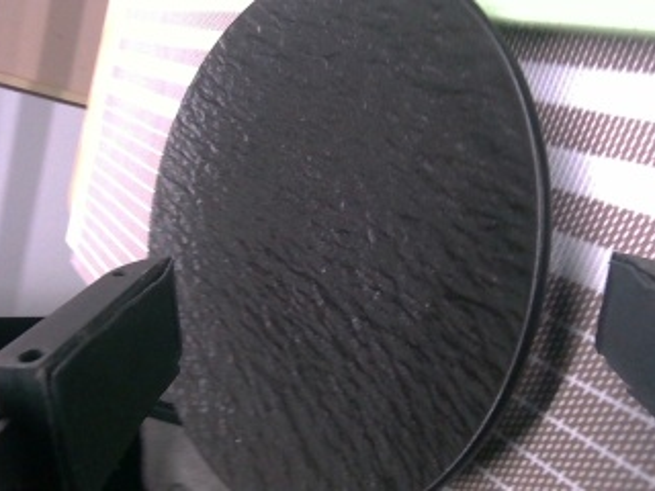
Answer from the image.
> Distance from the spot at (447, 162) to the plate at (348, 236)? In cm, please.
4.8 centimetres
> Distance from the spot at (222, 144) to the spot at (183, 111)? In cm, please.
3.2 centimetres
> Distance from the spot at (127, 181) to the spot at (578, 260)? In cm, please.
30.7 centimetres
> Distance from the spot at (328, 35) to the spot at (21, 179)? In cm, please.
134.4 centimetres
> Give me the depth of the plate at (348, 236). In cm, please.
16.4 centimetres
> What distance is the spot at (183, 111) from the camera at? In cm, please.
23.0 centimetres
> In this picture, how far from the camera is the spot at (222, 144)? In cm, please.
21.9 centimetres
